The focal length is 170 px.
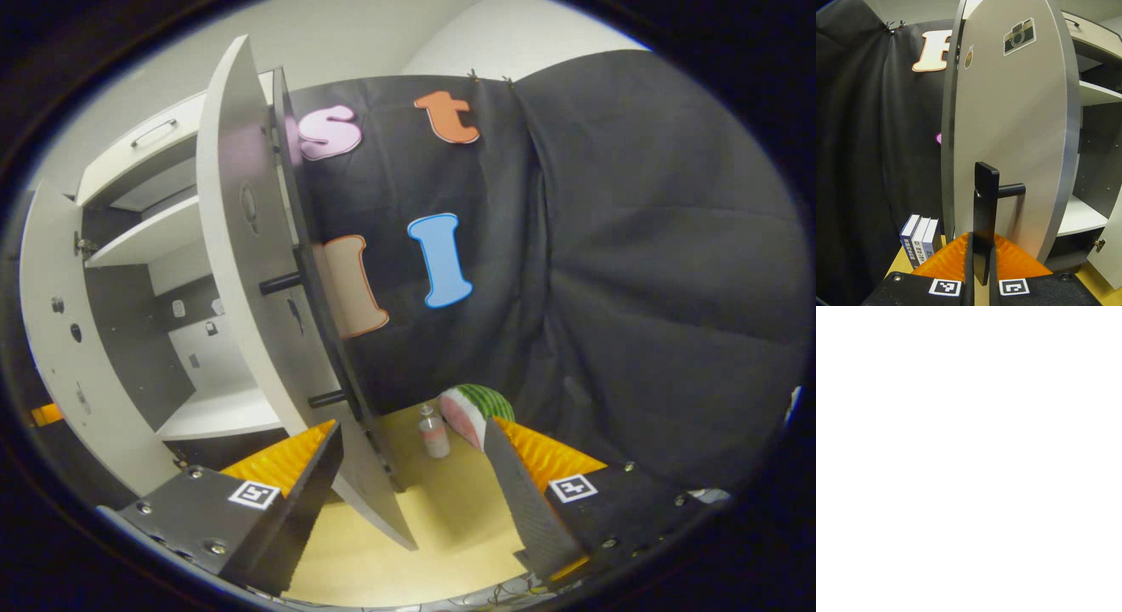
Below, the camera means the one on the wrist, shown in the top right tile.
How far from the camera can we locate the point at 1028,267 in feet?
0.246

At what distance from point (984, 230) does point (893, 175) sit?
66.4 cm

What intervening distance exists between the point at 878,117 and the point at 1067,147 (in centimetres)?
75.0

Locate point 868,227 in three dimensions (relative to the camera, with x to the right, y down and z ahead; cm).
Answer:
(-45.5, 36.4, 58.3)

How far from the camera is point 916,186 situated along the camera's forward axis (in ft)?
2.200

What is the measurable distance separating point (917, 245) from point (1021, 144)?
283 mm

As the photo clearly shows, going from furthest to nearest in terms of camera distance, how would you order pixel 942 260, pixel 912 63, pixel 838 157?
pixel 912 63 > pixel 838 157 > pixel 942 260

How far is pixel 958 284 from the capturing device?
6.0cm

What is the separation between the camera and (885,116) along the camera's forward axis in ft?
2.127

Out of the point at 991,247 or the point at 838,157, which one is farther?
the point at 838,157

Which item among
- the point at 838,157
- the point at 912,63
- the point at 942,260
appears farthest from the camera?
the point at 912,63

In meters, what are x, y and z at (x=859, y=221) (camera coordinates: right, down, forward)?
(-0.477, 0.318, 0.551)

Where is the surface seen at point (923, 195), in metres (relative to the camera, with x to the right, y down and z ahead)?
(-0.192, 0.198, 0.673)

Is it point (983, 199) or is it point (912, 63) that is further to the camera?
point (912, 63)

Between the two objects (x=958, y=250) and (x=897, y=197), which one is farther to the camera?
(x=897, y=197)

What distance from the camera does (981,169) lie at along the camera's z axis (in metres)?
0.106

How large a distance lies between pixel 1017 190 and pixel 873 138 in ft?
2.300

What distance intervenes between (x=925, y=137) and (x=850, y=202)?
0.439 meters

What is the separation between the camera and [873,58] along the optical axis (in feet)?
1.902

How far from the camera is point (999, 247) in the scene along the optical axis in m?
0.102

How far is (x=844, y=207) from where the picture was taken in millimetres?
504

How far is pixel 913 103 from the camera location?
25.17 inches

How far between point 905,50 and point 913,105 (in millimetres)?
341
